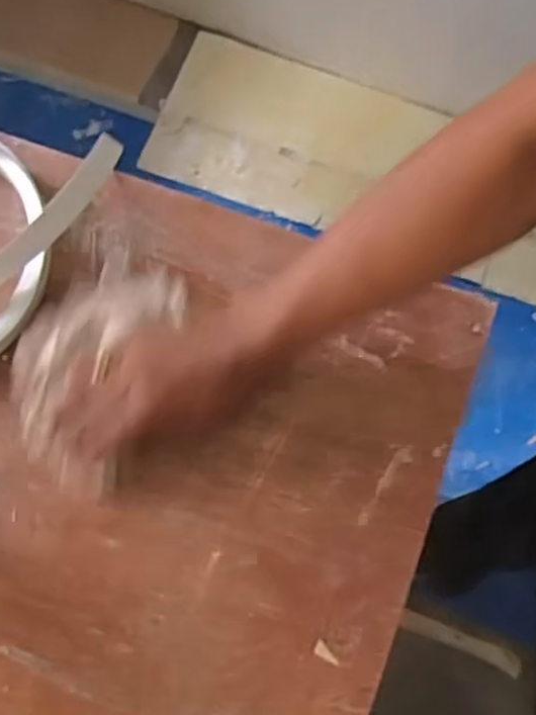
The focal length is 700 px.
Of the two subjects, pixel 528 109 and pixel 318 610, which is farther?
pixel 318 610

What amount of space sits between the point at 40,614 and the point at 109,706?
86 mm

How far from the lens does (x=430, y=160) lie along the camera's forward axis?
415mm

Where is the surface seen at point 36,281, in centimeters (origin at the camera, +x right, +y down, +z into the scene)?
(-18.8, -5.8, 57.3)

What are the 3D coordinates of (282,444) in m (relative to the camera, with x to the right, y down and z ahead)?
(0.011, 0.072, 0.554)

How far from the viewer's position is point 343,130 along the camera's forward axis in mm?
1567

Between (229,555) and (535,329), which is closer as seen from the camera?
(229,555)

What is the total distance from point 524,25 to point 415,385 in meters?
1.220

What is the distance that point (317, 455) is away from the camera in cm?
55.4

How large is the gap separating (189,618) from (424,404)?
0.250m

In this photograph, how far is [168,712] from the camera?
1.591 feet

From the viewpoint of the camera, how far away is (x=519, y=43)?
1.556 meters

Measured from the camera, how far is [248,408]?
0.562 m

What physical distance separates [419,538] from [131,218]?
35.8cm

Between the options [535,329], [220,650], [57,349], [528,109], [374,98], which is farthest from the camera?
[374,98]

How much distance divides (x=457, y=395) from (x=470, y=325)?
6.4 cm

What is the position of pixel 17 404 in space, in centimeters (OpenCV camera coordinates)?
(-20.1, 3.9, 55.4)

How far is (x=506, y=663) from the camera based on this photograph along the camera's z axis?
1220 mm

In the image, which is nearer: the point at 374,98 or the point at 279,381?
the point at 279,381

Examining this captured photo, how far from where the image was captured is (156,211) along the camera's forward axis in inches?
24.55

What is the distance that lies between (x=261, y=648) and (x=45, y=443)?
0.229 meters

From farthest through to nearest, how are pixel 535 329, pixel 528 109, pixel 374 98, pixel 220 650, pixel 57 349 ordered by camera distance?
pixel 374 98 → pixel 535 329 → pixel 57 349 → pixel 220 650 → pixel 528 109

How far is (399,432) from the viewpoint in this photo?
1.849 feet
